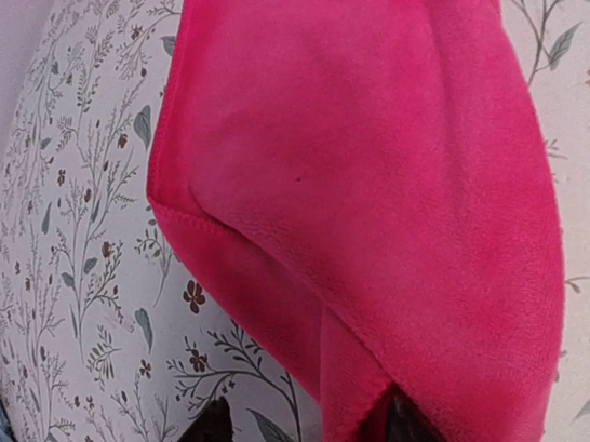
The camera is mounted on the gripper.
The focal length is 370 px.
The distance between the lens and point [574, 242] is 0.109 m.
The distance between the lens and point [71, 212] is 0.270 m.
The distance between the lens and point [149, 101] is 0.230 m.
The distance between the lens and point [464, 223] is 0.115 m.
The distance between the lens and point [372, 175] is 0.137 m.
The distance between the lens and point [438, 386] is 0.097 m.
Measured in 3D, the distance from point [149, 101] to point [71, 212] is 0.121 m.
